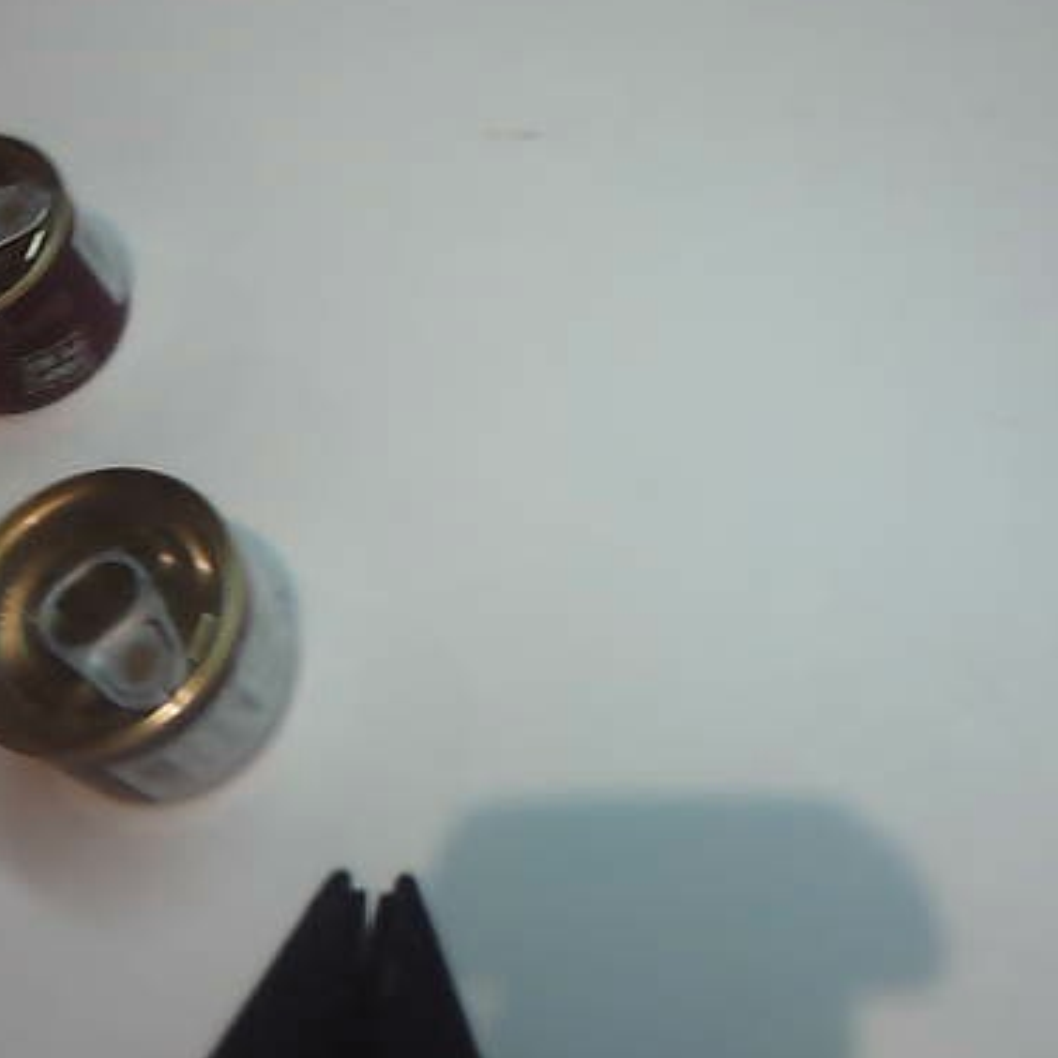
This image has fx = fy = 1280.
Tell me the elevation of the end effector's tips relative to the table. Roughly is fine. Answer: ~14 cm
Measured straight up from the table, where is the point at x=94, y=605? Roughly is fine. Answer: ~4 cm
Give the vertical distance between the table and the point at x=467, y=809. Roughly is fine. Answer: ~0 cm
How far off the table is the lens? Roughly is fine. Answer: ~24 cm
